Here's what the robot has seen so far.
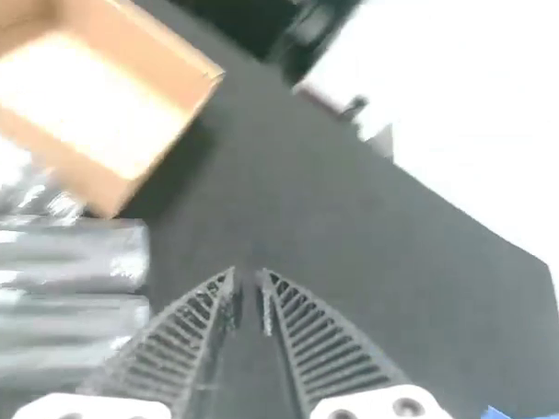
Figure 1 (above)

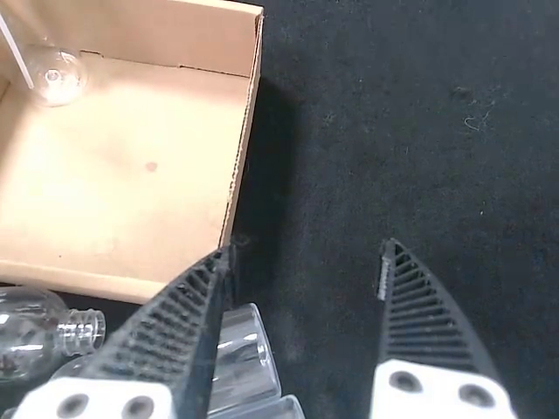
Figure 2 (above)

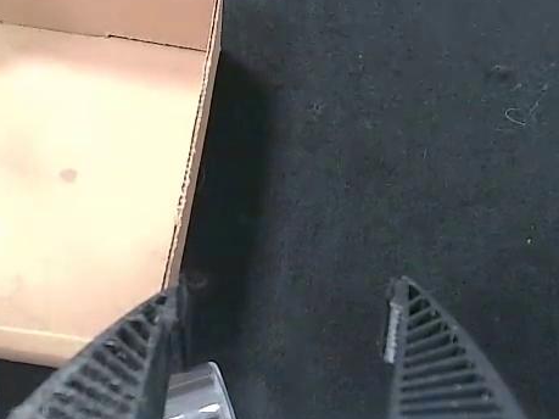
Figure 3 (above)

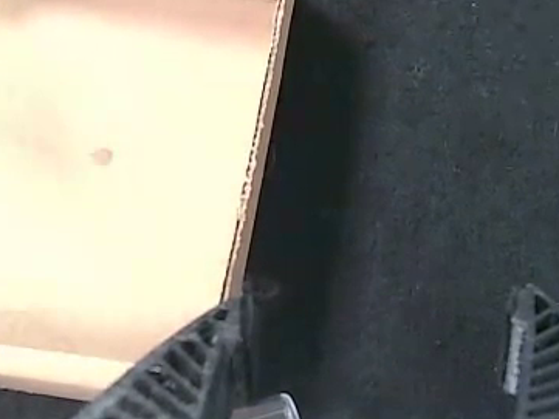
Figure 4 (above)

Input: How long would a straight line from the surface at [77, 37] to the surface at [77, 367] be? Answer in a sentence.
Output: Measured in 3D, the distance from the surface at [77, 37] to the surface at [77, 367] is 133 mm.
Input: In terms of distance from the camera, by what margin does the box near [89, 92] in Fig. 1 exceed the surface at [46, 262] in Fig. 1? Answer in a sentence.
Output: Depth-wise, the box near [89, 92] in Fig. 1 exceeds the surface at [46, 262] in Fig. 1 by 84 mm.
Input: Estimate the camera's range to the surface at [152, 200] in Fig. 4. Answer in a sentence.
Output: The distance between the lens and the surface at [152, 200] in Fig. 4 is 227 mm.
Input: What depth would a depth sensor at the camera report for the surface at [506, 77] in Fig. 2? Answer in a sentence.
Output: From where the picture was taken, the surface at [506, 77] in Fig. 2 is about 257 mm away.
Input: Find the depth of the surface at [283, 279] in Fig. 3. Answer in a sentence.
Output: By my estimate, the surface at [283, 279] in Fig. 3 is 217 mm from the camera.
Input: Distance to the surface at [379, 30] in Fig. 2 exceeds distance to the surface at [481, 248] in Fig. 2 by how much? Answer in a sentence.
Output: From the viewpoint, the surface at [379, 30] in Fig. 2 is farther than the surface at [481, 248] in Fig. 2 by approximately 51 mm.
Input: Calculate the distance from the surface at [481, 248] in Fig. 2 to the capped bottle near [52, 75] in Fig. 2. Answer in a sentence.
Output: The actual distance between the surface at [481, 248] in Fig. 2 and the capped bottle near [52, 75] in Fig. 2 is close to 270 mm.
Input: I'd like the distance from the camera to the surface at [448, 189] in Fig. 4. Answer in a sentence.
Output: The surface at [448, 189] in Fig. 4 appears at a camera distance of 226 mm.
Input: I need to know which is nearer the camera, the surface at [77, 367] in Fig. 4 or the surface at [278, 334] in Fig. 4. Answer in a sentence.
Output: Between the surface at [77, 367] in Fig. 4 and the surface at [278, 334] in Fig. 4, the one more in the foreground is the surface at [77, 367] in Fig. 4.
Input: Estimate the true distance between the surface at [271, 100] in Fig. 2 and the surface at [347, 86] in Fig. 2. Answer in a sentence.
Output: The actual distance between the surface at [271, 100] in Fig. 2 and the surface at [347, 86] in Fig. 2 is close to 50 mm.
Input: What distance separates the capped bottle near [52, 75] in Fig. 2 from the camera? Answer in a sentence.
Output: Seen from the camera, the capped bottle near [52, 75] in Fig. 2 lies at a depth of 243 mm.
